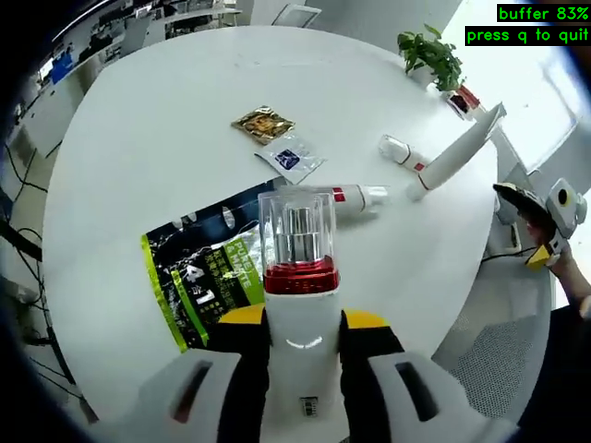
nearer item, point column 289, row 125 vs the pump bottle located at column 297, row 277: pump bottle located at column 297, row 277
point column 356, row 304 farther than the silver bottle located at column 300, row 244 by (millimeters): 83
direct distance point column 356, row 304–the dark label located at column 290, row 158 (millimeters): 173
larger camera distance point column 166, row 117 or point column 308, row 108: point column 308, row 108
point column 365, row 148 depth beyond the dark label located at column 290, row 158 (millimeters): 46
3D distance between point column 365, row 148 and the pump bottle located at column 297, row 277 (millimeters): 243
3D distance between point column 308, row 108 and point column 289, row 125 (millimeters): 65
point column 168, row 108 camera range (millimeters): 216
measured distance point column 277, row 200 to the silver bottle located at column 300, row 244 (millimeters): 22
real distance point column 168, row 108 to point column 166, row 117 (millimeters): 27
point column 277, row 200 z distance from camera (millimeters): 87
